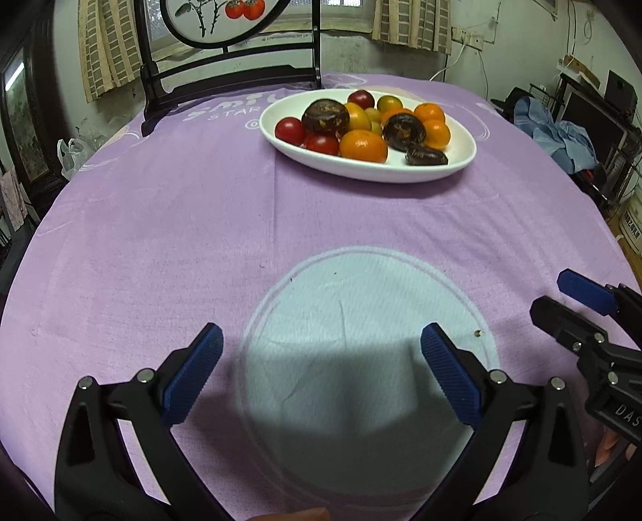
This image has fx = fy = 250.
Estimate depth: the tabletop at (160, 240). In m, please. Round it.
Somewhere near 0.17 metres.

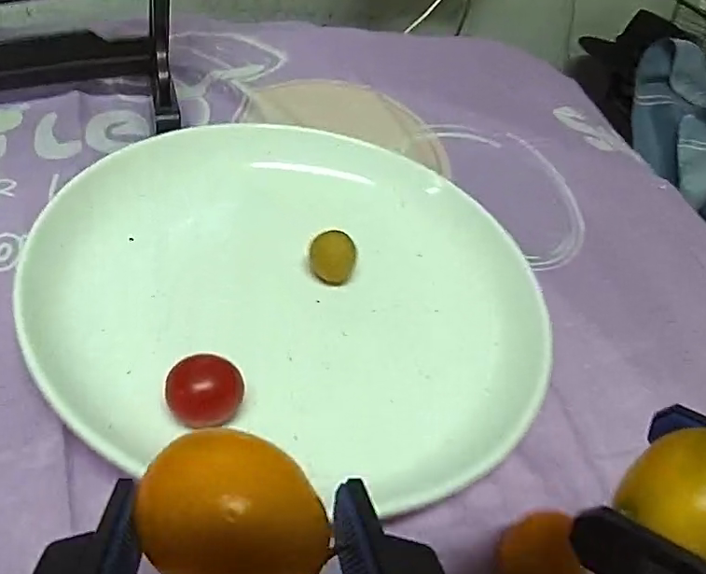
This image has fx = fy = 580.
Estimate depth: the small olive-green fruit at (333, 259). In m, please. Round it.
Somewhere near 0.29 metres.

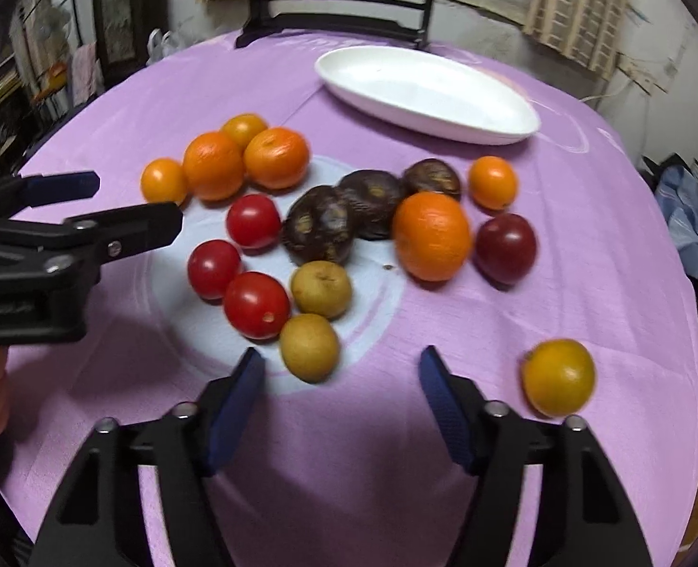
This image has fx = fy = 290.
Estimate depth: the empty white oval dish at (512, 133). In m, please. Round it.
Somewhere near 0.20 metres.

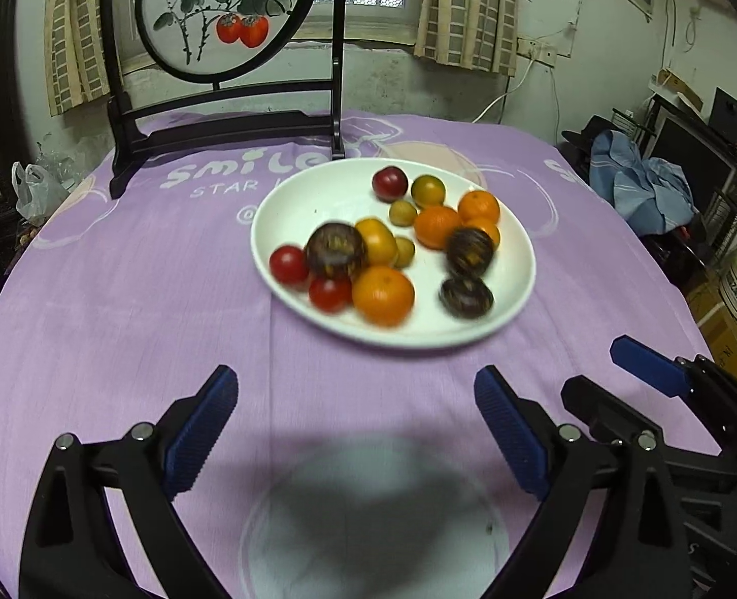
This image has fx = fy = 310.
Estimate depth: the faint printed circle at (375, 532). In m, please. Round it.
Somewhere near 0.14 metres.

